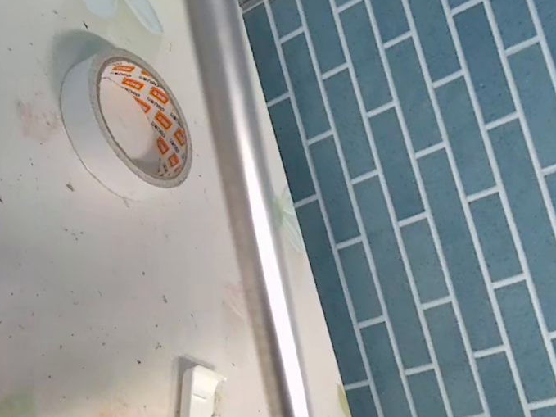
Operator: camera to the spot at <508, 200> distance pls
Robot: Approximately 56.5 cm
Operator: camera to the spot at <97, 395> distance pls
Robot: Approximately 31.8 cm
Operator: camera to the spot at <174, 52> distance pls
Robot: Approximately 49.8 cm
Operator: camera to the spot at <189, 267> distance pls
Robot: Approximately 42.2 cm
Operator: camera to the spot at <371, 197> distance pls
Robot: Approximately 64.3 cm
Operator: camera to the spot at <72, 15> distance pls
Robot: Approximately 40.4 cm
